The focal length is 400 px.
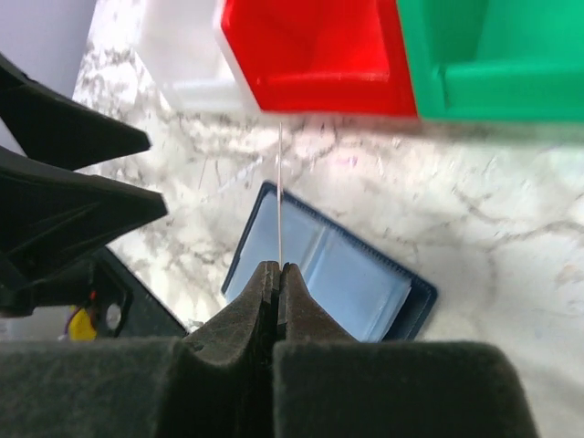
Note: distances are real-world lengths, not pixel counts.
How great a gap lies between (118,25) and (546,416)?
61.8 centimetres

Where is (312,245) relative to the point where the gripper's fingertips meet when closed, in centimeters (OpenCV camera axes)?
(1.8, -0.2, 12.0)

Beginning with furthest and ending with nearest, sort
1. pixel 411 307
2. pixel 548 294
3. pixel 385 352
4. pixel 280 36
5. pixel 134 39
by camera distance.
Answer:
pixel 134 39 > pixel 280 36 > pixel 411 307 > pixel 548 294 > pixel 385 352

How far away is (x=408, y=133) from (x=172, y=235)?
0.26m

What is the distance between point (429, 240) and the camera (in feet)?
0.74

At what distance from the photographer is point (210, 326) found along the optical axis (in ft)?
0.29

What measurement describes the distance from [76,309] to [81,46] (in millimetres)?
427

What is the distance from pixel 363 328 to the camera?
23.4 centimetres

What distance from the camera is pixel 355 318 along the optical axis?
240 millimetres

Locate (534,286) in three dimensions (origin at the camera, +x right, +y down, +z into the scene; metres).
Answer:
(0.118, 0.033, 0.189)

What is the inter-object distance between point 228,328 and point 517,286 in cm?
16.7

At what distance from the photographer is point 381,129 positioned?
254 mm

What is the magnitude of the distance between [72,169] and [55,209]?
0.296 ft

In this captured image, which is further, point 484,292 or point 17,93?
point 17,93

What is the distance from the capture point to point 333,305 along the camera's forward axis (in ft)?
0.82

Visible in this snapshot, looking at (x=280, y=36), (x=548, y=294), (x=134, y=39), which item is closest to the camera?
(x=548, y=294)

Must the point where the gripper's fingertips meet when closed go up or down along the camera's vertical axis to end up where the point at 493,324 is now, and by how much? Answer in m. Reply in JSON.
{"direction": "down", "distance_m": 0.034}

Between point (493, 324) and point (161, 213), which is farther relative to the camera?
point (161, 213)

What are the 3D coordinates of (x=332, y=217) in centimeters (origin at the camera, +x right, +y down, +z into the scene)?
(2.8, -0.1, 27.3)

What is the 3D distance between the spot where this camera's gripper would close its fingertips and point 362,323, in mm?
107

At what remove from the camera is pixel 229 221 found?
34.3 centimetres

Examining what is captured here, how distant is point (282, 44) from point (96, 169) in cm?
37.4

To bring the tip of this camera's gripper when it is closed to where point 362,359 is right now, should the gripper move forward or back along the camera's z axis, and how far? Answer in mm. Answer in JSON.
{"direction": "back", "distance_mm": 116}

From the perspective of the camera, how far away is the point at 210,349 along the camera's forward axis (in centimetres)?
7.1

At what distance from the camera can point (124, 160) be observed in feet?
1.59

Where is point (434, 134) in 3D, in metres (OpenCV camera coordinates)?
(0.084, -0.049, 0.231)

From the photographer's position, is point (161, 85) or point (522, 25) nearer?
point (522, 25)
